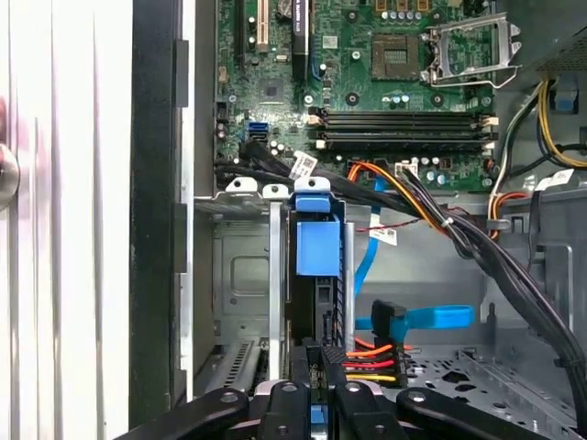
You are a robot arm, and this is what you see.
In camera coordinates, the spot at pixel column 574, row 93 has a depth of 331 millimetres.
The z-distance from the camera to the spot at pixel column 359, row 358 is 181 millimetres.
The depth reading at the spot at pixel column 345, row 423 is 97 millimetres.
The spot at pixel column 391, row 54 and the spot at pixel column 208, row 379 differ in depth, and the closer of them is the spot at pixel column 208, row 379.
